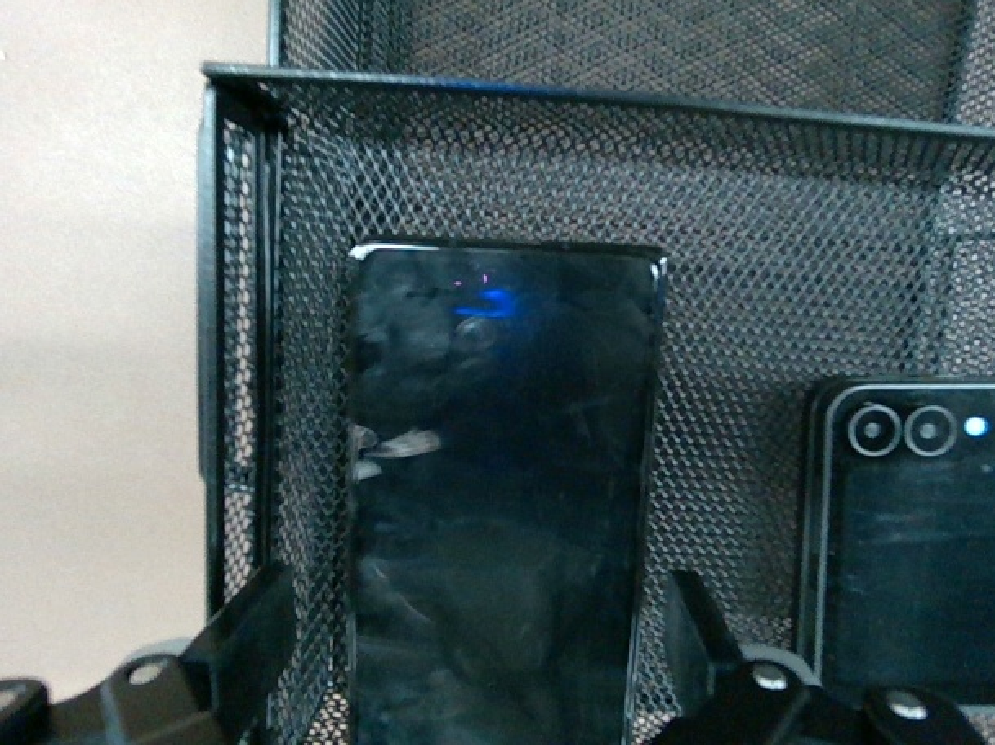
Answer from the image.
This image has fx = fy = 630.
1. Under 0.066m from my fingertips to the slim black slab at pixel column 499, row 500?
Yep
